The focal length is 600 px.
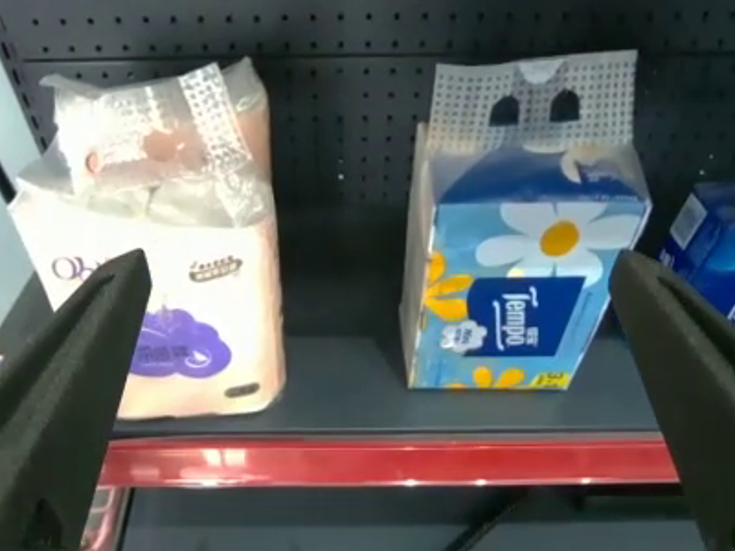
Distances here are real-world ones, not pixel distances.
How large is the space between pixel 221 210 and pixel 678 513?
2.573 ft

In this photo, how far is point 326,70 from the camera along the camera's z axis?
0.57 m

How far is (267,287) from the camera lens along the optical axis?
408mm

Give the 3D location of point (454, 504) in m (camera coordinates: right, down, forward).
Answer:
(0.120, 0.318, 0.834)

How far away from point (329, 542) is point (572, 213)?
59.3cm

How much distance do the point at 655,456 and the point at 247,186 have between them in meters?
0.39

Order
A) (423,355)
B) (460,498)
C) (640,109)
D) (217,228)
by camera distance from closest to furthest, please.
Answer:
(217,228), (423,355), (640,109), (460,498)

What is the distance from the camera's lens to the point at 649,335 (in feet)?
0.39

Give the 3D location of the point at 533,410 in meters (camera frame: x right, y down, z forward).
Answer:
(0.136, 0.112, 0.502)

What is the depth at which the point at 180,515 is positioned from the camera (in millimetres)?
806

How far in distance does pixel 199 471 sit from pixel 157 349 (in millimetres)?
115

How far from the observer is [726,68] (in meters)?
0.59

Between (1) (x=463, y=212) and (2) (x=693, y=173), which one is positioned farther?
(2) (x=693, y=173)

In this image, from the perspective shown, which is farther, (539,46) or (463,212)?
(539,46)

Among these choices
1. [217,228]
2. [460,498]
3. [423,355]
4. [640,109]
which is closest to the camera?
[217,228]

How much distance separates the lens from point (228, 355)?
0.43 metres

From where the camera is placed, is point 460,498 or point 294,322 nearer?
point 294,322

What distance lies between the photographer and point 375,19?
21.20 inches

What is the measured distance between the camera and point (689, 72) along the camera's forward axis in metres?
0.59

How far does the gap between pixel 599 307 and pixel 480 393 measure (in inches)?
4.91

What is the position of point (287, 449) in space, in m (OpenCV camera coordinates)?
(-0.063, 0.137, 0.468)

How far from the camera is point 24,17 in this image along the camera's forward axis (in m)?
0.51

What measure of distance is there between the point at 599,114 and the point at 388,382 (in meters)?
0.26
